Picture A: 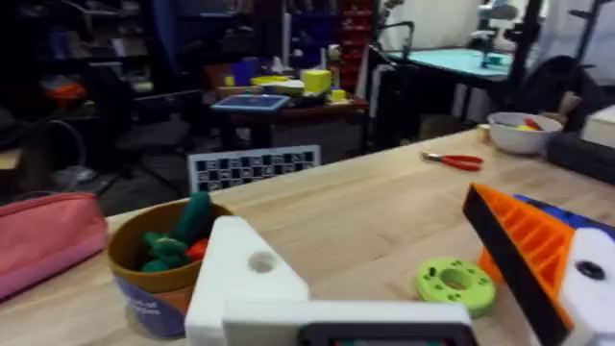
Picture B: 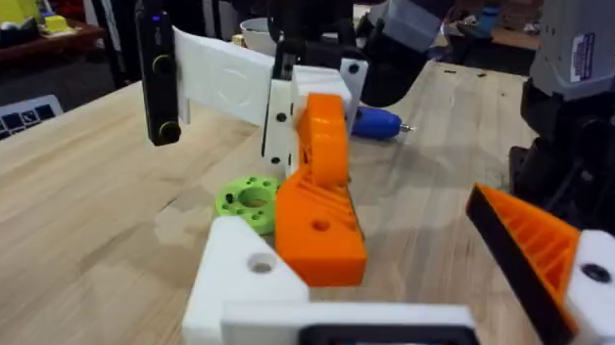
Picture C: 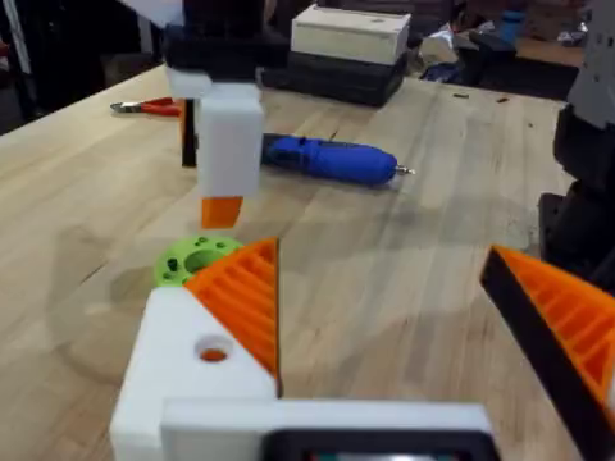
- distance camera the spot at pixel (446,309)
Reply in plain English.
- Estimated at 1.4 ft.
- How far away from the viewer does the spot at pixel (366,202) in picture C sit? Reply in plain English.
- Roughly 1.8 ft.
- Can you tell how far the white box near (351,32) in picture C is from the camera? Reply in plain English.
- About 2.6 ft.
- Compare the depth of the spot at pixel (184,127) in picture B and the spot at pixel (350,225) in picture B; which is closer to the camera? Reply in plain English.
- The spot at pixel (350,225) in picture B sits closer.
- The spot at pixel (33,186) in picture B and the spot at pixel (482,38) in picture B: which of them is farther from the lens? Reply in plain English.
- That would be the spot at pixel (482,38) in picture B.
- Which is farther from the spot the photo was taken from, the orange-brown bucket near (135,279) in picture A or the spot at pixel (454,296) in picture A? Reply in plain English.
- I'd go with the spot at pixel (454,296) in picture A.
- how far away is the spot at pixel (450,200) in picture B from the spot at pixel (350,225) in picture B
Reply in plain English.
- I'd say 1.1 ft.
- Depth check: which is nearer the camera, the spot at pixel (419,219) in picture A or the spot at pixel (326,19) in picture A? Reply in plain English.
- Going with the spot at pixel (419,219) in picture A.
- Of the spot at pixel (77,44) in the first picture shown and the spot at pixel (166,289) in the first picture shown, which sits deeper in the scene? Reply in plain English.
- The spot at pixel (77,44) in the first picture shown is the more distant one.
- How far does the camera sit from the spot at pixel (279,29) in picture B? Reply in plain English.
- I'd estimate 1.1 ft.
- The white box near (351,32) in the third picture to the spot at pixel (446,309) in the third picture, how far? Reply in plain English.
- Somewhere around 1.8 ft.
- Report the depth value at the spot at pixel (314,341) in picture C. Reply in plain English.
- Roughly 1.2 ft from the viewpoint.
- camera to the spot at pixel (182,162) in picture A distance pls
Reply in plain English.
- Somewhere near 10.2 ft.
